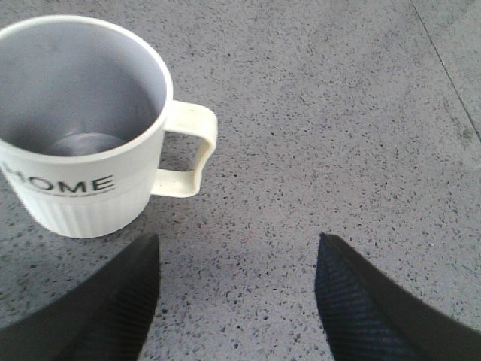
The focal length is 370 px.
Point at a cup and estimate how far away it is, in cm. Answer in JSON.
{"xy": [89, 108], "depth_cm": 24.2}
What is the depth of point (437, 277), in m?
0.271
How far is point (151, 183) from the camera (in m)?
0.220
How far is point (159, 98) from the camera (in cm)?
18.5
